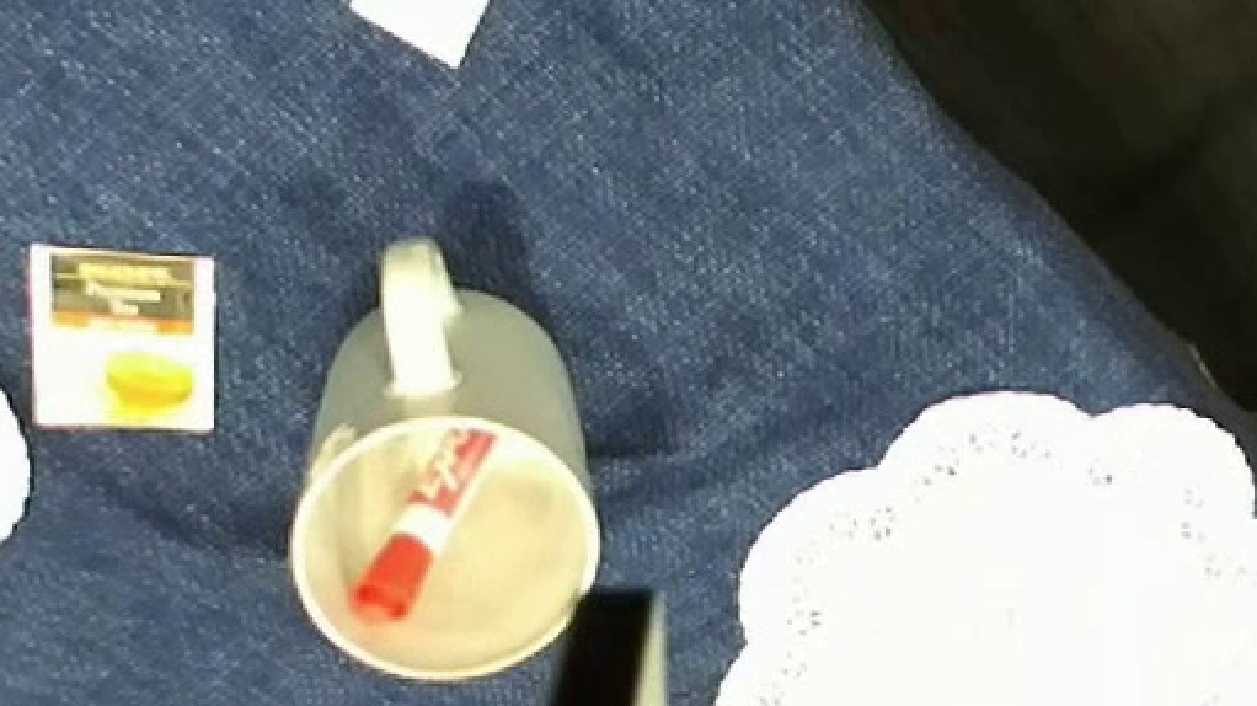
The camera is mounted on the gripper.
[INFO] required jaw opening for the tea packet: 2.3 inches.
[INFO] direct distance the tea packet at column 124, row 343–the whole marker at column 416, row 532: 6.0 inches.
